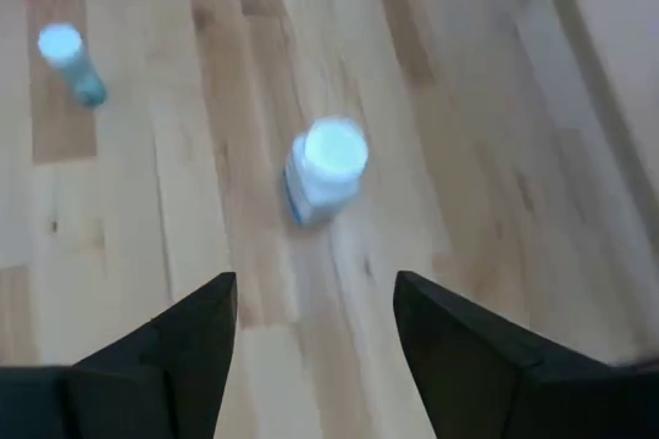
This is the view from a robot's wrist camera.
[request] Suppose a robot must pull the blue bottle at <71, 61>, not push it, so it lines up with the image centre. Which side of the blue bottle at <71, 61> should the gripper hold, right or left?
[reply] right
[request] If I'm facing the camera, should I look to my right or left of the blue bottle at <71, 61> to find the white labelled bottle at <322, 168>?
[reply] left
